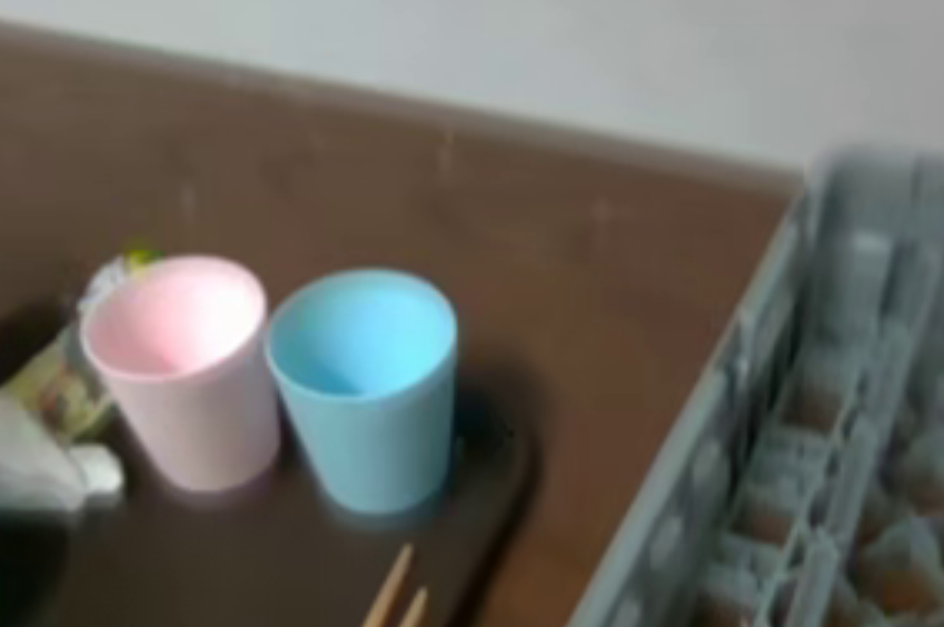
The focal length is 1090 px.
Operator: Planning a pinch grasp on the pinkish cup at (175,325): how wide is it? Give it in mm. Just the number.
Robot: 65
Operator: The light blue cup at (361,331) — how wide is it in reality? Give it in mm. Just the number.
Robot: 65
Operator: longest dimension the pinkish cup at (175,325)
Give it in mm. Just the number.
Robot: 103
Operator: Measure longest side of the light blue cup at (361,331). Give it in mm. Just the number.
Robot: 101
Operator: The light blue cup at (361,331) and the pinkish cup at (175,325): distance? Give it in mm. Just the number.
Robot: 84
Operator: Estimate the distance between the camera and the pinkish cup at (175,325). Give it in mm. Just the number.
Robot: 471
